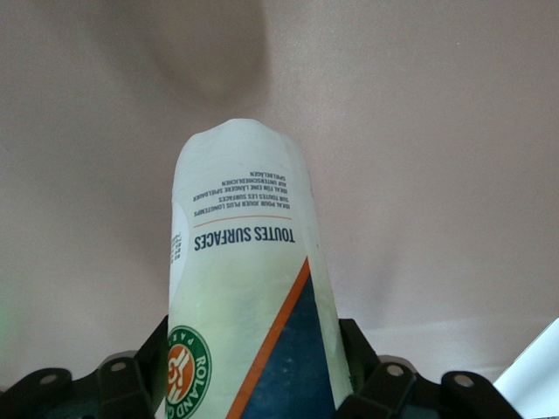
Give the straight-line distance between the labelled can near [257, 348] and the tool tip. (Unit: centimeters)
5.8 centimeters
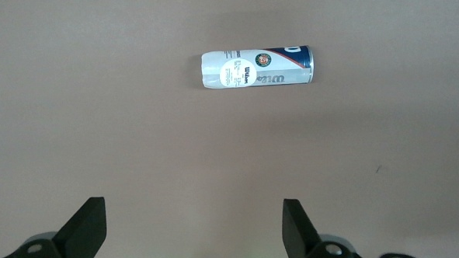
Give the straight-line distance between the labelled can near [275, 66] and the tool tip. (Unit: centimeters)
44.0 centimeters
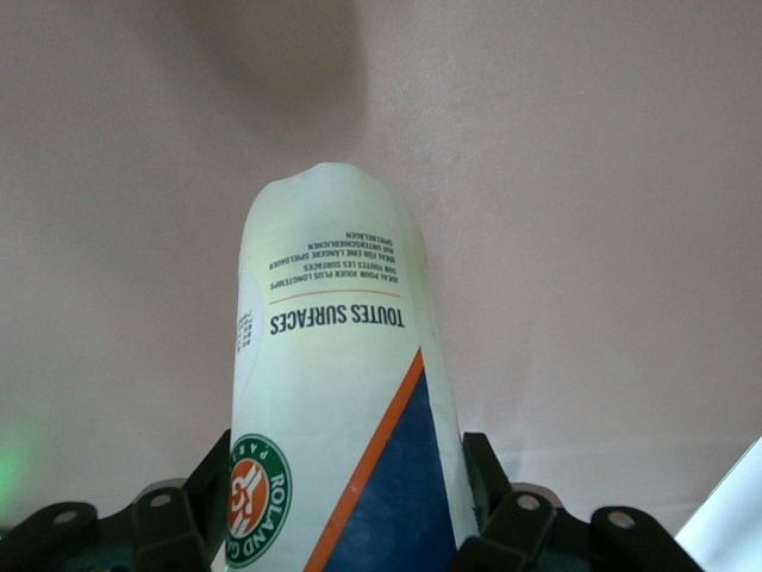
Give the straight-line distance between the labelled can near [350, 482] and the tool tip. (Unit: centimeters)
5.8 centimeters
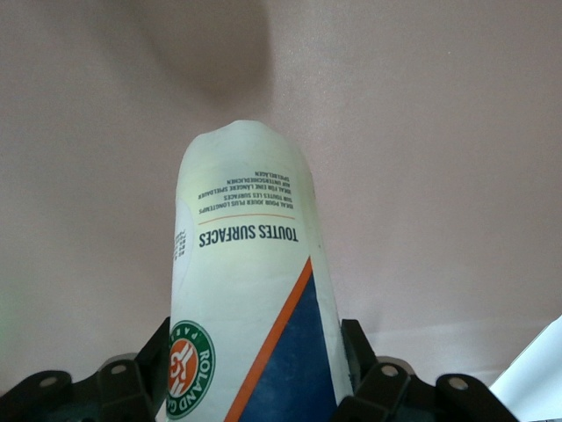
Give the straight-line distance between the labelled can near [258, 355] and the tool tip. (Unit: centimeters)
5.7 centimeters
